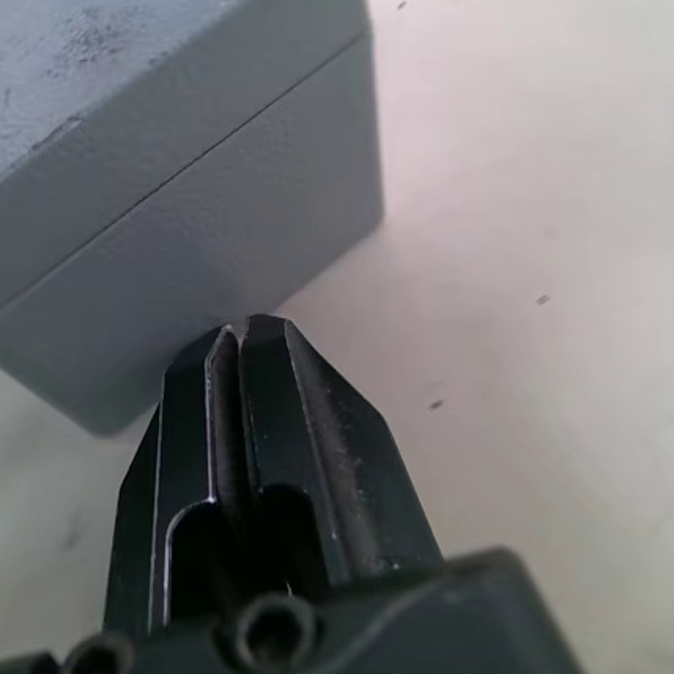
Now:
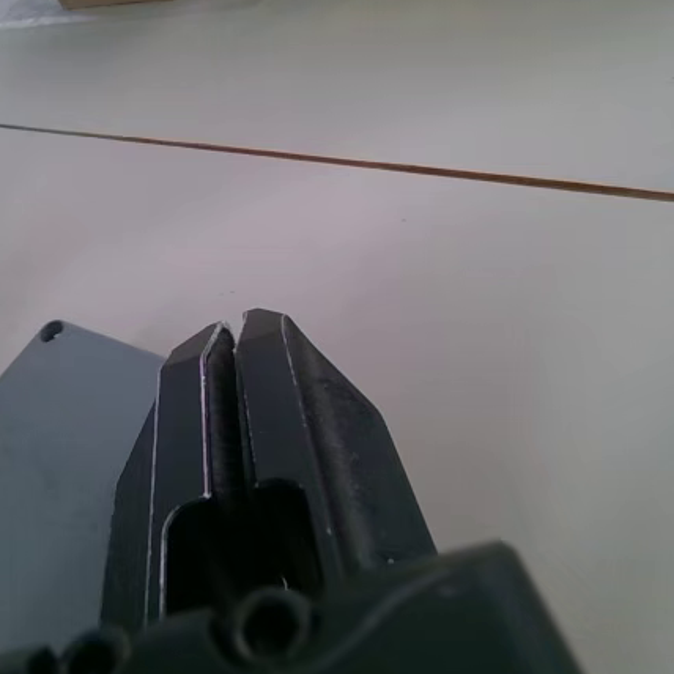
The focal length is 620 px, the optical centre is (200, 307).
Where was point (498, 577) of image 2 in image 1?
on the gripper
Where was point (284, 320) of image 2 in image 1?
on the gripper
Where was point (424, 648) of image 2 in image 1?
on the gripper
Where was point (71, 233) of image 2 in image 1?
out of view
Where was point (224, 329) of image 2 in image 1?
on the gripper
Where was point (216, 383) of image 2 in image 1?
on the gripper
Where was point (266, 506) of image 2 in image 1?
on the gripper
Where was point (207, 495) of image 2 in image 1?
on the gripper
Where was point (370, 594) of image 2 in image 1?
on the gripper
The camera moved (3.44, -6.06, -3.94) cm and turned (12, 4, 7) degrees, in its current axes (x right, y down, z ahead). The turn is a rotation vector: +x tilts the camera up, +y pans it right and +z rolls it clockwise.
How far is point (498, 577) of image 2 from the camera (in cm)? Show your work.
Match in image 1: it moves with the camera, so can't triangulate
Depth: about 5.0 cm
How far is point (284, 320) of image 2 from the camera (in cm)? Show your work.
Match in image 1: it moves with the camera, so can't triangulate
Depth: about 8.5 cm
